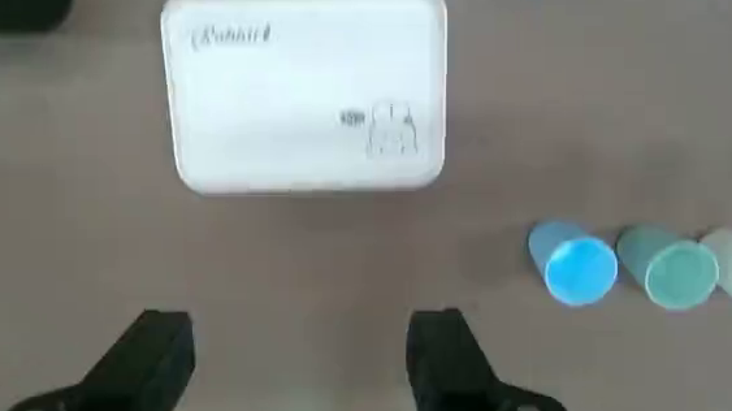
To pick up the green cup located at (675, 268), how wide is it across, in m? 0.073 m
